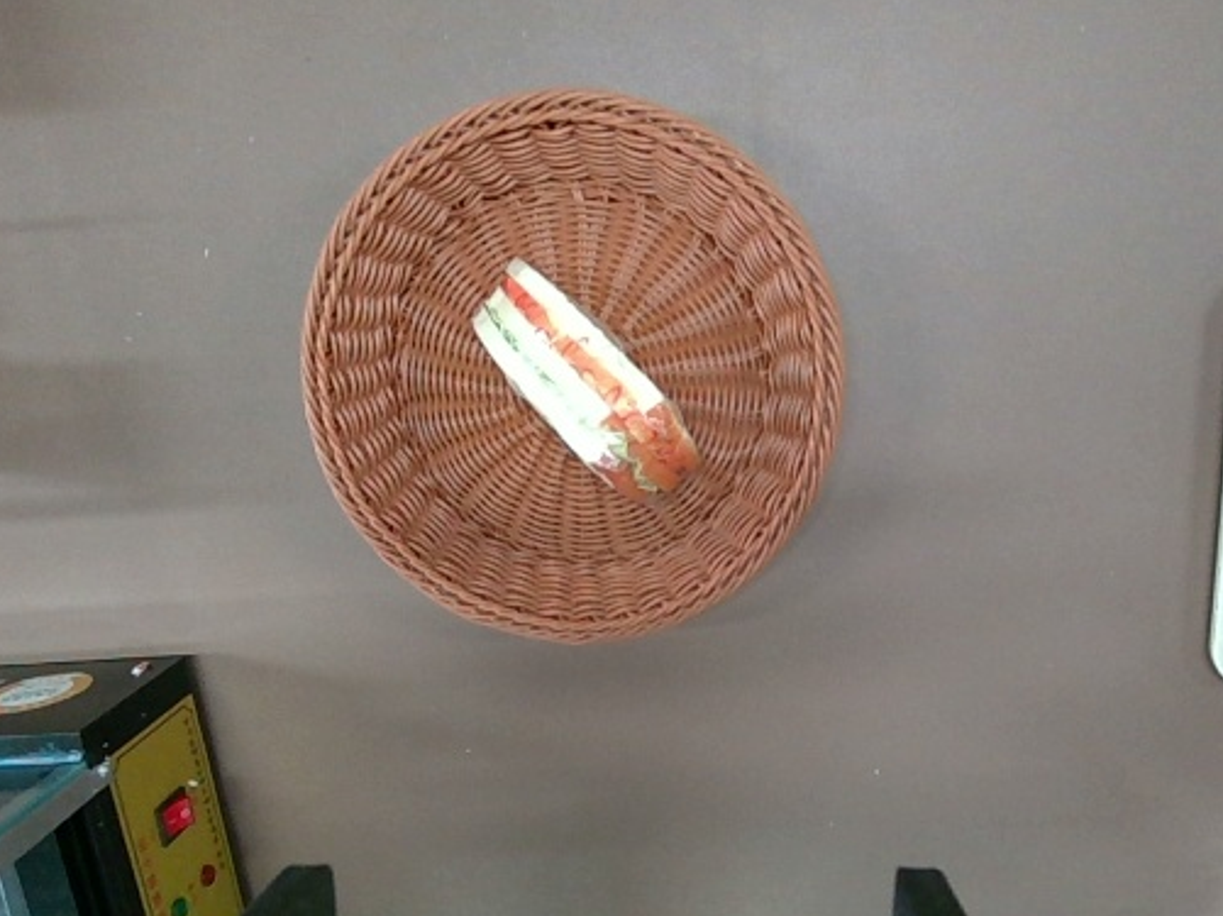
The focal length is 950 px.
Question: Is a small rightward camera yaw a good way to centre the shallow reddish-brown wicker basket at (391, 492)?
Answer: no

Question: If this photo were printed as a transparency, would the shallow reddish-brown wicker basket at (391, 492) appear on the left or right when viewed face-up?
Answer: left

